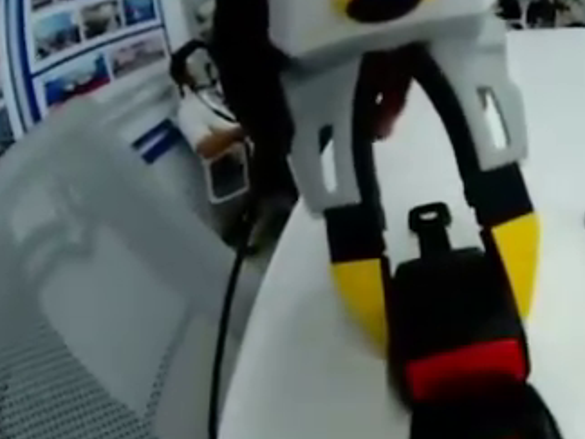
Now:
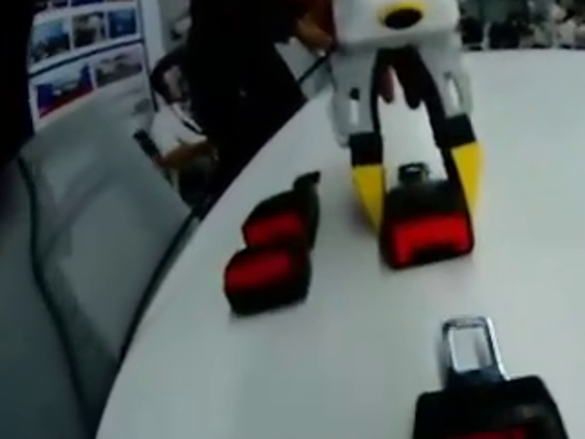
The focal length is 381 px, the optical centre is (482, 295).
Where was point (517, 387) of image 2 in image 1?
moved
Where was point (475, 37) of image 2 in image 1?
[513, 13]
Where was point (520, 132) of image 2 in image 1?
out of view
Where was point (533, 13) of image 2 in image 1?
out of view
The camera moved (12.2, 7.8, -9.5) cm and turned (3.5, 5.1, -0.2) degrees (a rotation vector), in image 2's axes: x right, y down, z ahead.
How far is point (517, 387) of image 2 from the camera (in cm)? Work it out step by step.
In image 1: it moved, so can't triangulate
Depth by eye ~ 12.9 cm
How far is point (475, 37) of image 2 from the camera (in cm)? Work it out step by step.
In image 1: (513, 13)
Lens distortion: too large to triangulate
Depth by eye ~ 436.9 cm
